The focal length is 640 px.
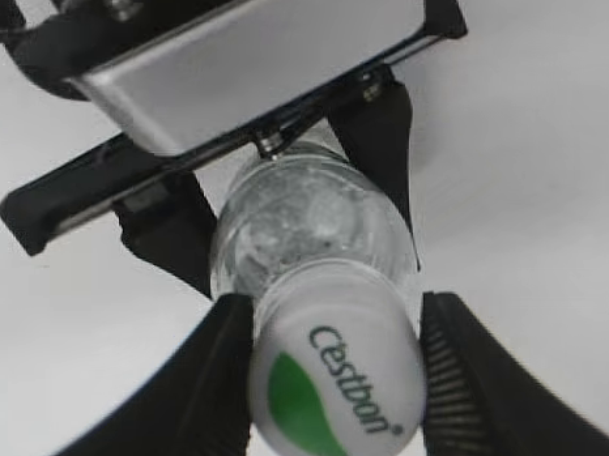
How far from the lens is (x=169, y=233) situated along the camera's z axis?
8.04 inches

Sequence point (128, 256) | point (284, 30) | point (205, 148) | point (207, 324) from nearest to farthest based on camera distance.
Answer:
point (207, 324) → point (284, 30) → point (205, 148) → point (128, 256)

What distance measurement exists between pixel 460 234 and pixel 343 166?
11.6 cm

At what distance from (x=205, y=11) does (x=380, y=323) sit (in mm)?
67

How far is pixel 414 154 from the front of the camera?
11.09 inches

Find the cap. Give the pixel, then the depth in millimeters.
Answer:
[336, 396], 108 millimeters

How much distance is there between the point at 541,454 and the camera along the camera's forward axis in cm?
7.0

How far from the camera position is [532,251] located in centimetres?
29.3

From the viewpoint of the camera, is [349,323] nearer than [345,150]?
Yes

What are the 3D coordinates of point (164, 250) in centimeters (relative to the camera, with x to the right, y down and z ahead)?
(-4.4, 0.7, 20.6)

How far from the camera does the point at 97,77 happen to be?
122 millimetres

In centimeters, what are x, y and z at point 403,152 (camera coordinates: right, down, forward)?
(3.4, -2.6, 21.6)

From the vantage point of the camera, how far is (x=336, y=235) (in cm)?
16.9

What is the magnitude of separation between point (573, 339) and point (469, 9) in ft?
0.53

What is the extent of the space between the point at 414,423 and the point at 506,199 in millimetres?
197

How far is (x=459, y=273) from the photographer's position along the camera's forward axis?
0.29 meters

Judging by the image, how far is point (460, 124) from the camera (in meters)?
0.28

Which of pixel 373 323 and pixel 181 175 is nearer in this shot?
pixel 373 323
